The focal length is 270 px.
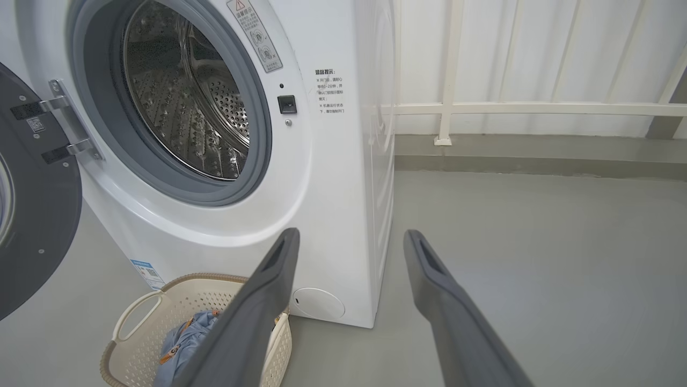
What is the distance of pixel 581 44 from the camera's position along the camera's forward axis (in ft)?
2.628

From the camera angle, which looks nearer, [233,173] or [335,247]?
[335,247]

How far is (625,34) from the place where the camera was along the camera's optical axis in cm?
75.4

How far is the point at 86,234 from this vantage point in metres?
0.907

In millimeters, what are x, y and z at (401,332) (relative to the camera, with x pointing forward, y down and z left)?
(525, 286, -119)

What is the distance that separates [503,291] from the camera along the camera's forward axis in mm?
575

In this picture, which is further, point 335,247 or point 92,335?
point 92,335

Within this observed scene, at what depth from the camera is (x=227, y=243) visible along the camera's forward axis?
18.98 inches

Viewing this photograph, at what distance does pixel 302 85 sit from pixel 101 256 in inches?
37.48

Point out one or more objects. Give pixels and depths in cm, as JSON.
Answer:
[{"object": "grey skirting strip", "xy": [537, 148], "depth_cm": 95.8}, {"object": "white upright post", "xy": [448, 70], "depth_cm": 90.5}, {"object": "white panelled wall", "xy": [537, 49], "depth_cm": 83.9}, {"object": "white horizontal rail", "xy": [537, 109], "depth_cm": 92.7}]

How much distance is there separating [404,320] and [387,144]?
1.203 ft

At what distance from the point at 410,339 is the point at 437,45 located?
907 millimetres

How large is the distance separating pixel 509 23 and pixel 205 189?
1.016 metres

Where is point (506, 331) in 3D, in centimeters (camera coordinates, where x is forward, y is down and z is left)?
(49.9, 27.4, -31.9)

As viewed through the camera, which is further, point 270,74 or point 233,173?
point 233,173

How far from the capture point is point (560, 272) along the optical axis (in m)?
0.593

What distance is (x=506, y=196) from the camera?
0.850m

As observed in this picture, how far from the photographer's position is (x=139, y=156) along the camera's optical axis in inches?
18.19
